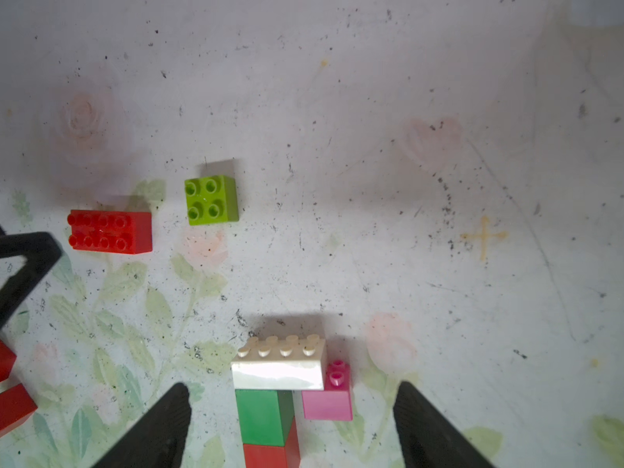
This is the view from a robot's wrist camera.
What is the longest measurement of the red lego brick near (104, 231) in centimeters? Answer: 6.4
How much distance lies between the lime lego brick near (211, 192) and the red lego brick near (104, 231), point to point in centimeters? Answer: 10.0
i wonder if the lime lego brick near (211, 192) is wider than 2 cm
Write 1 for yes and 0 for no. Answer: 1
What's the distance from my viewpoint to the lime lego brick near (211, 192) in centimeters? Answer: 18.2
